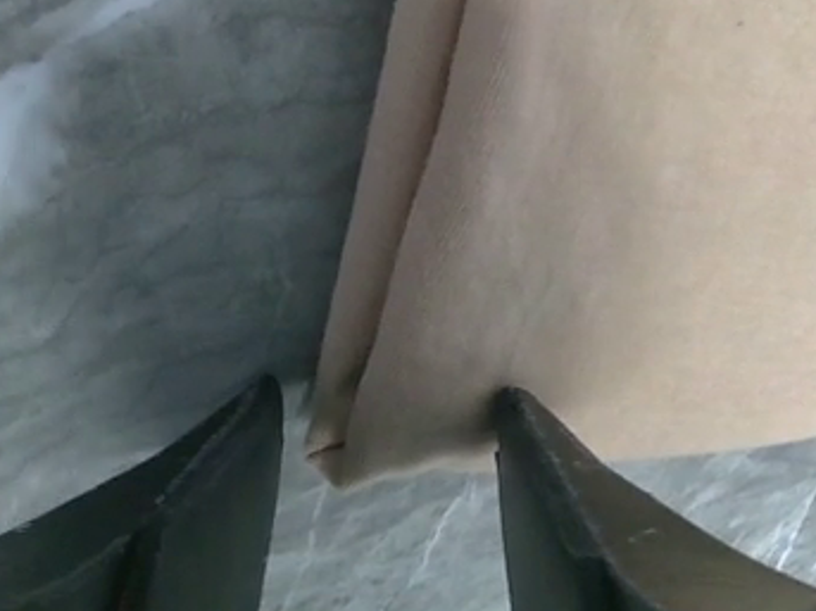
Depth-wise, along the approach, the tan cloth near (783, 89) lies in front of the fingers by 3.6 centimeters.
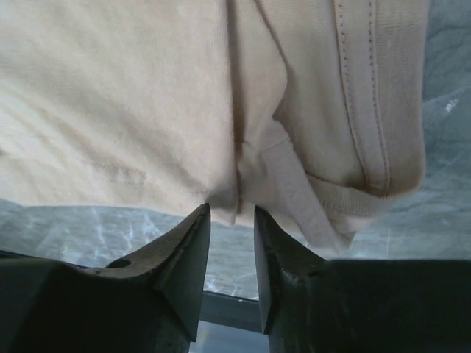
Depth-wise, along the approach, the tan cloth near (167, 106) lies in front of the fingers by 2.5 centimeters.
